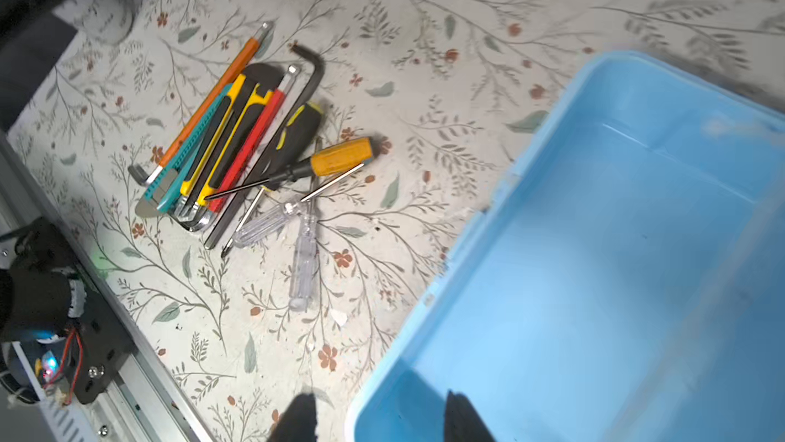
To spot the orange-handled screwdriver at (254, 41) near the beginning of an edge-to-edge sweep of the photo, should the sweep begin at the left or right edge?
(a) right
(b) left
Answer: (b)
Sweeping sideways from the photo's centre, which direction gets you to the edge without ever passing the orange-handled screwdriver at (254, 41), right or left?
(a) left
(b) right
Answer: (b)
